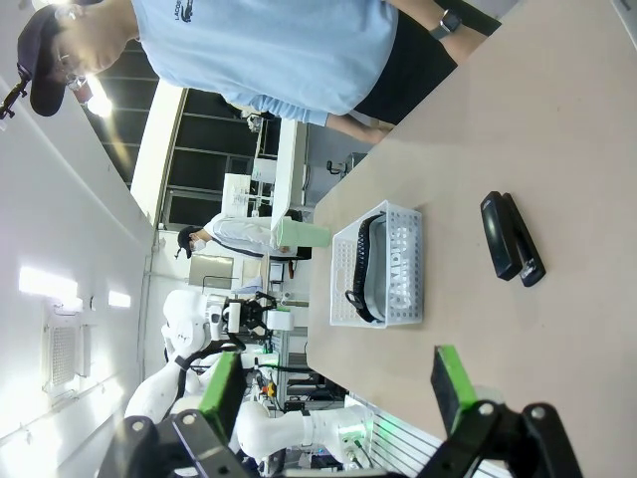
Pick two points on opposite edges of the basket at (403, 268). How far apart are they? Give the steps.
Real size: about 21.2 cm
Opposite edges: (377, 207), (377, 328)
Size in the image = 328 - 207 = 121 px
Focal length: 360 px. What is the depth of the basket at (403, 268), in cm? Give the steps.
Distance = focal length * real size / size in the image = 360 * 21.2 / 121 = 63.1 cm
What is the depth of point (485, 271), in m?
0.442
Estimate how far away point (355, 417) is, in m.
1.005
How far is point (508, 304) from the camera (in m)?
0.394
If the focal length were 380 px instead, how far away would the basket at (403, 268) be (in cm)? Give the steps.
Distance = focal length * real size / size in the image = 380 * 21.2 / 121 = 66.6 cm
